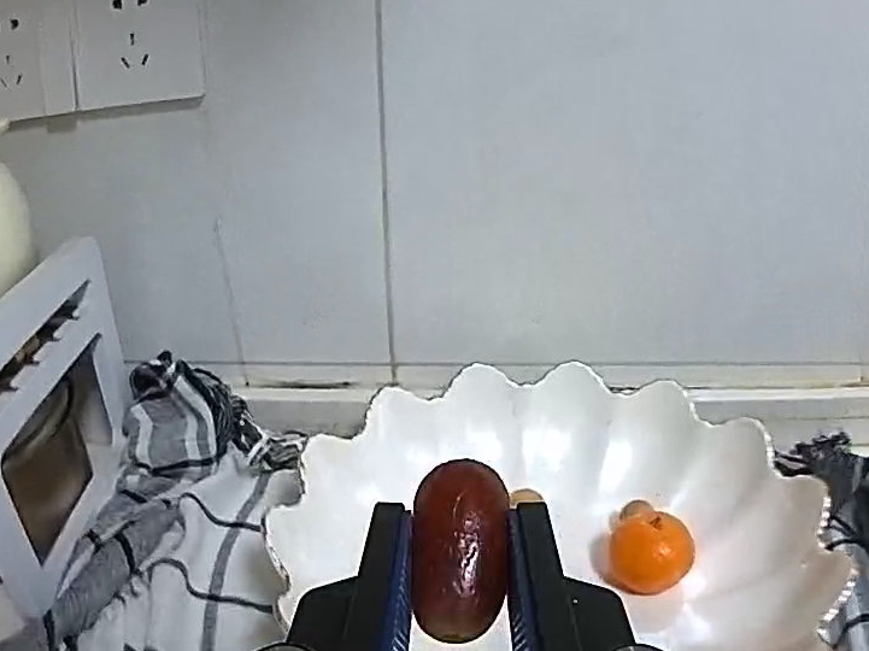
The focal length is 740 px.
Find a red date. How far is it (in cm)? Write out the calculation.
Location: (463, 497)
Edges: (459, 459), (459, 643)
Span in pixels = 643 − 459 = 184 px
Physical span ≈ 3.1 cm
Depth = focal length × physical span / span in pixels = 740 × 3.1 / 184 = 12.5 cm
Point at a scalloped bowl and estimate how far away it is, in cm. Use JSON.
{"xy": [757, 596], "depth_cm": 35.1}
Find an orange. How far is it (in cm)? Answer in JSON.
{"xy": [650, 551], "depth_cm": 36.6}
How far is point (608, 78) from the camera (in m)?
0.404
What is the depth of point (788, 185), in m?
0.429
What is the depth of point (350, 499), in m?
0.395
